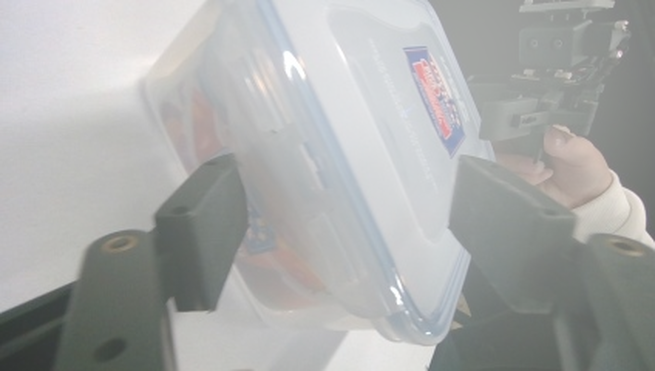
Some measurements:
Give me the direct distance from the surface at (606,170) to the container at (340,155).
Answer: 295mm
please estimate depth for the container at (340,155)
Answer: 78mm
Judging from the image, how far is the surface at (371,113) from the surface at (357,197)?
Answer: 31mm
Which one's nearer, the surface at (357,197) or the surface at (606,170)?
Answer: The surface at (357,197)
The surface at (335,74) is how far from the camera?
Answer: 88mm
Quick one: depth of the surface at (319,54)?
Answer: 85mm
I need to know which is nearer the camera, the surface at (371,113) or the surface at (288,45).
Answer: The surface at (288,45)
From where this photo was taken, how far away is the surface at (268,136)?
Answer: 81mm
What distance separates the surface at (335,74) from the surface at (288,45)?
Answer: 17mm
